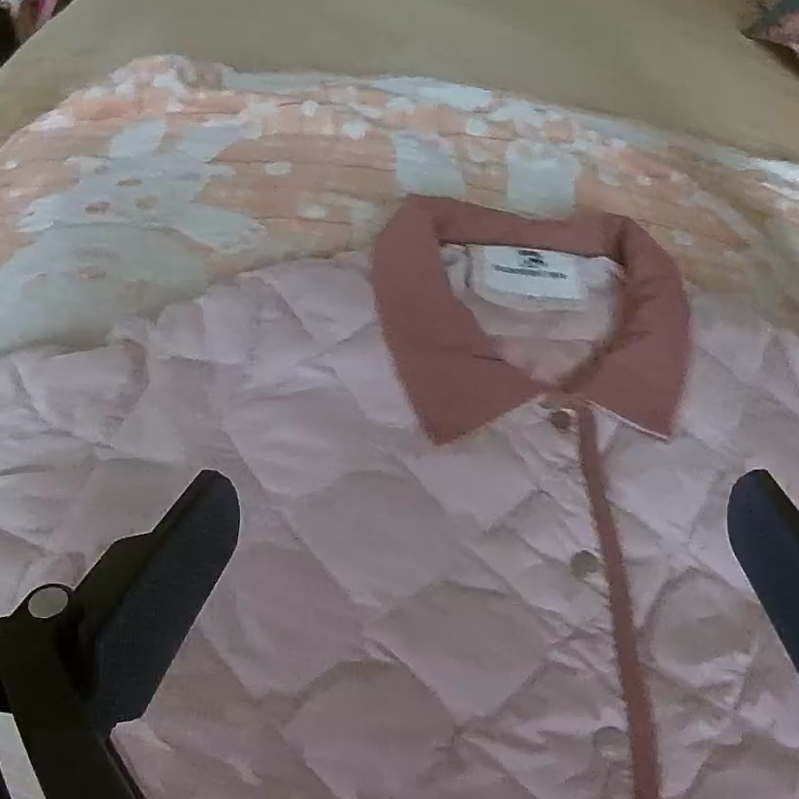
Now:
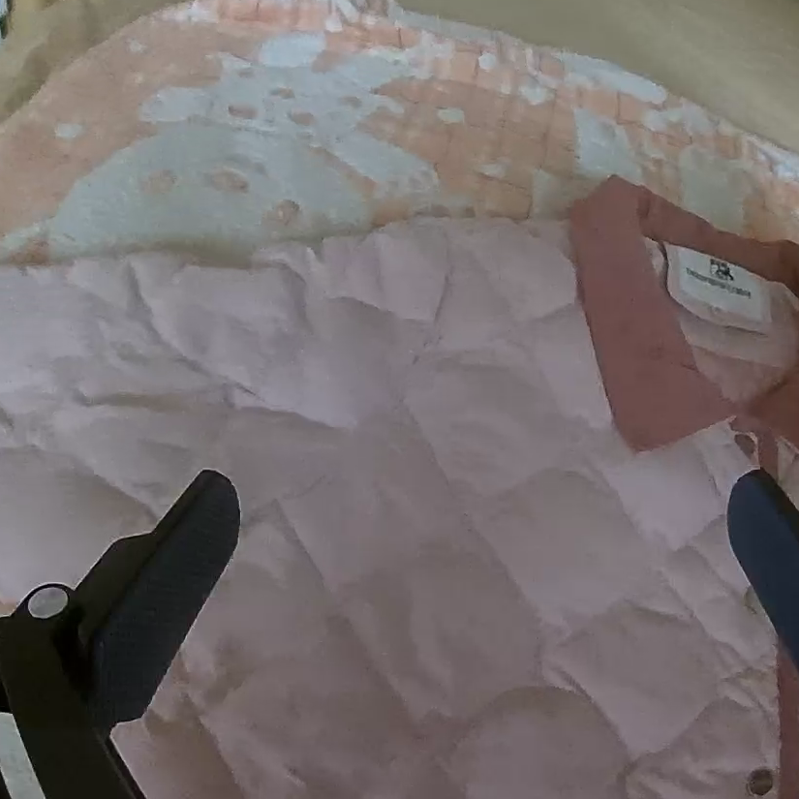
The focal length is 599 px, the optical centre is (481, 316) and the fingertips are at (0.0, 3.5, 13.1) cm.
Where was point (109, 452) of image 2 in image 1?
[12, 510]
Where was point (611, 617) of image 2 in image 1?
[426, 594]
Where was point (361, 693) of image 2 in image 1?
[205, 673]
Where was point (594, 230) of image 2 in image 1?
[390, 251]
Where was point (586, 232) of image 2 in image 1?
[383, 254]
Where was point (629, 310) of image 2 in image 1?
[426, 316]
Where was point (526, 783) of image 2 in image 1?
[353, 744]
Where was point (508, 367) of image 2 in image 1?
[316, 389]
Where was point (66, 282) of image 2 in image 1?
out of view
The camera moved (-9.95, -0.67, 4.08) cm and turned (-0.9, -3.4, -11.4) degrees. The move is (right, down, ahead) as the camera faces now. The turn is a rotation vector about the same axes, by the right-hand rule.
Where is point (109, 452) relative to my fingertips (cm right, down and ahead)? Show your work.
In image 1: (12, 510)
Lens distortion: too large to triangulate
Depth ≈ 21.0 cm
Right of the camera ≈ -15.5 cm
Down from the camera ≈ 5.7 cm
From the fingertips = (right, down, depth) - fingertips = (-15.5, 5.7, 21.0) - (0.0, 3.5, 13.1) = (-15.5, 2.2, 7.9) cm
Would the fingertips close on that exact spot? no
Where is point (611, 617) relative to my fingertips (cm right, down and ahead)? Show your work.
In image 1: (426, 594)
Lens distortion: too large to triangulate
Depth ≈ 24.2 cm
Right of the camera ≈ 5.9 cm
Down from the camera ≈ 13.6 cm
From the fingertips = (right, down, depth) - fingertips = (5.9, 13.6, 24.2) - (0.0, 3.5, 13.1) = (5.9, 10.1, 11.1) cm
Would the fingertips close on that exact spot? no
